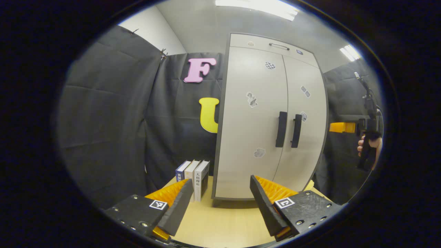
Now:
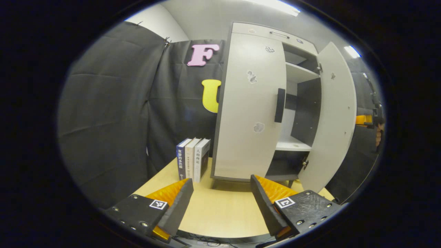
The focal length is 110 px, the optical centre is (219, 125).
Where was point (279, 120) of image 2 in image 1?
[281, 146]
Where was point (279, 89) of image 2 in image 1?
[281, 112]
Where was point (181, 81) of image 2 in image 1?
[178, 99]
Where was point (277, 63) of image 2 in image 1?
[278, 82]
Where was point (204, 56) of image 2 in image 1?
[200, 72]
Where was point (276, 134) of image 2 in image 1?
[277, 159]
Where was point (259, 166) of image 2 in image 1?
hidden
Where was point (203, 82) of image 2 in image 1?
[200, 100]
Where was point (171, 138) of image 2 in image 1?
[169, 159]
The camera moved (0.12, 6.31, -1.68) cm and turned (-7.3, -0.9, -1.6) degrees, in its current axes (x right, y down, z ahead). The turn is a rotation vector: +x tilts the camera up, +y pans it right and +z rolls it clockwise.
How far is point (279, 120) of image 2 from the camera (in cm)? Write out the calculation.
In image 1: (281, 146)
Lens distortion: too large to triangulate
Depth by eye ≈ 38.6 cm
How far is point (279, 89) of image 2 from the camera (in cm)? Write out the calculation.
In image 1: (281, 112)
Lens distortion: too large to triangulate
Depth by eye ≈ 36.5 cm
